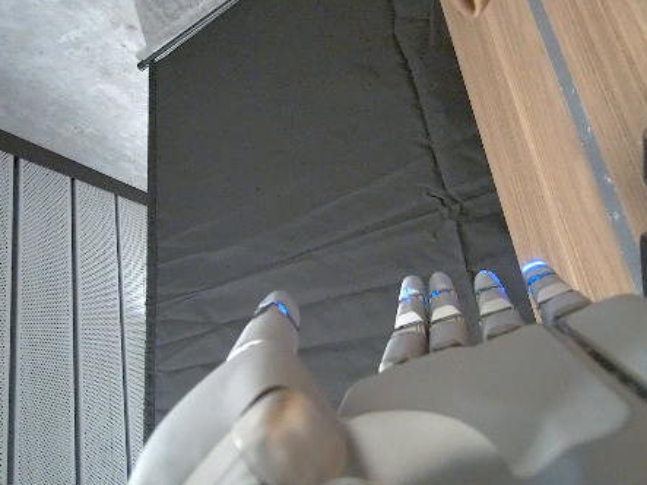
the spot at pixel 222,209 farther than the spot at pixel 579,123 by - 25.5 inches
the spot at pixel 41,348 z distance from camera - 54.0 inches
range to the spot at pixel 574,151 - 9.2 inches
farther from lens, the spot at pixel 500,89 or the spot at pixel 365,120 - the spot at pixel 365,120
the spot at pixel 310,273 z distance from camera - 28.1 inches
